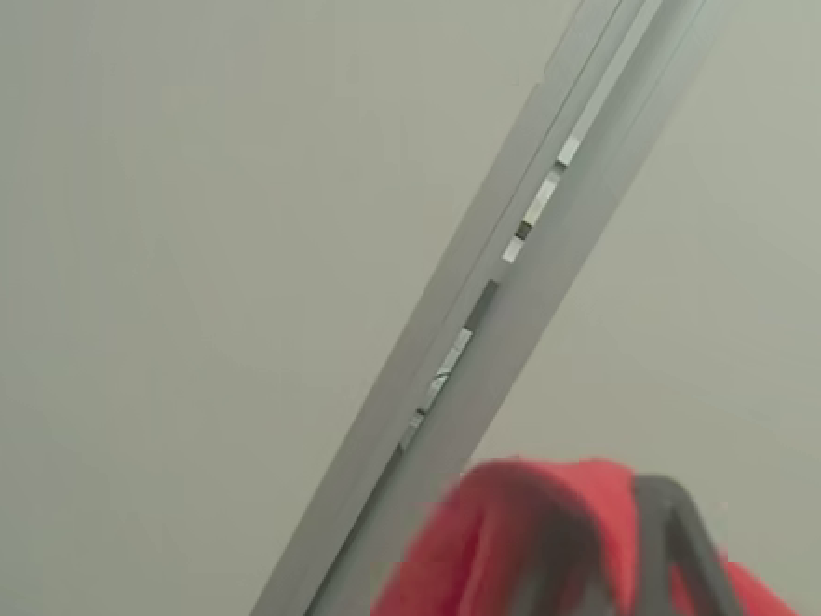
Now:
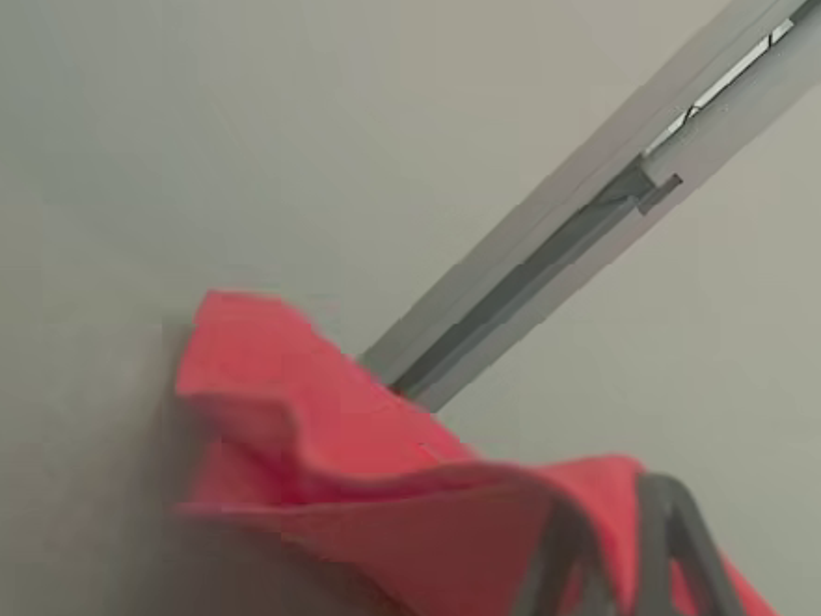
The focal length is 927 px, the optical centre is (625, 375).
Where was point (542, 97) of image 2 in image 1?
[187, 610]
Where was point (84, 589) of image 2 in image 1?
out of view
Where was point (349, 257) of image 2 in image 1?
out of view
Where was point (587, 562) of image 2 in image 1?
on the gripper
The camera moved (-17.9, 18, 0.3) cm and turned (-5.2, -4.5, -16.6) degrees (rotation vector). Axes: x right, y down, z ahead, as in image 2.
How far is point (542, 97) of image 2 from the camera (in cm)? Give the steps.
Match in image 1: (187, 610)
Lens distortion: small
With the camera's turn undone = (187, 610) rotated by (5.2, 4.5, 16.6) degrees = (243, 399)
Disparity in y = 399 - 97 = 302 px
Pixels from centre = 399 - 375 = 24 px
Depth = (focal length × move down - pixels from centre × move ahead) / disparity = (927 × 18 - 24 × 0.3) / 302 = (16686 - 7.2) / 302 = 16678.8 / 302 = 55.2 cm
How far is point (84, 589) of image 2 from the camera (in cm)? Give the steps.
Match in image 1: out of view, so can't triangulate
Depth ≈ 21.9 cm
